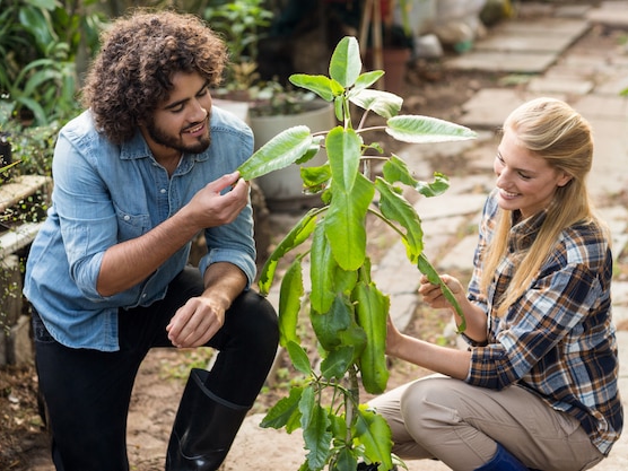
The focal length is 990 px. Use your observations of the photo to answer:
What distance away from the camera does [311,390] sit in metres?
2.16

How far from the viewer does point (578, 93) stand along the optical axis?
22.8 feet

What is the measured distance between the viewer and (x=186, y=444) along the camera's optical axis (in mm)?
2607

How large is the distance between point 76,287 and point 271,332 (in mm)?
516

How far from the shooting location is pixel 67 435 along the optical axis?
8.40 feet

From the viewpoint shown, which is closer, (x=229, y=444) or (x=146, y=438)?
(x=229, y=444)

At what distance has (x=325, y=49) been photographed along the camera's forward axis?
6.60m

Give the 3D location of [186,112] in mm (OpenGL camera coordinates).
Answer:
(-311, 302, -2437)

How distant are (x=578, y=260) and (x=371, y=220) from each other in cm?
276

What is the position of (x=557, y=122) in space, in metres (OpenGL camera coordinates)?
(0.56, 0.26, -2.30)

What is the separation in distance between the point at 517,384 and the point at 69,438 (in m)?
1.15

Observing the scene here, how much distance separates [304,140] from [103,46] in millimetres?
726

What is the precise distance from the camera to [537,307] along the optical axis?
2300 mm

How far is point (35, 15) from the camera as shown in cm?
421

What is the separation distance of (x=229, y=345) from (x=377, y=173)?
3114mm

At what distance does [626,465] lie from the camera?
2850 mm

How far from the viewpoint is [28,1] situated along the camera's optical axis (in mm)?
4179

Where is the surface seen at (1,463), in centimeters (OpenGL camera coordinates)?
(-92, -67, -294)

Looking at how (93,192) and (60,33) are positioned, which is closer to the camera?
(93,192)

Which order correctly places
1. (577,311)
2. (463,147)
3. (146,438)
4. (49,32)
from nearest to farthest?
1. (577,311)
2. (146,438)
3. (49,32)
4. (463,147)

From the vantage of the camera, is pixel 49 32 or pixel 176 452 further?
pixel 49 32

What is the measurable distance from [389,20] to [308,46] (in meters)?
0.83

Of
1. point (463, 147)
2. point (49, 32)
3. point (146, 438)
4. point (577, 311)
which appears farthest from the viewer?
point (463, 147)
